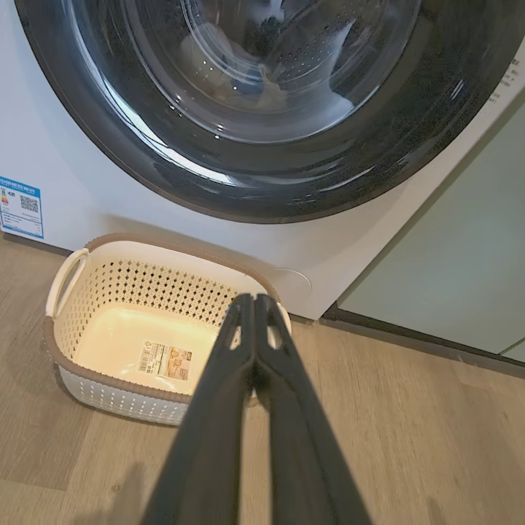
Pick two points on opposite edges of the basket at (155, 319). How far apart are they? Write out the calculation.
Real size ≈ 24.5 cm
Opposite edges: (126, 416), (177, 247)
Size in the image = √((177 − 126)² + (416 − 247)²) = 177 px
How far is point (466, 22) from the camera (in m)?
0.329
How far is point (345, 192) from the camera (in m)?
0.449
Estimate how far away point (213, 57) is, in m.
0.410
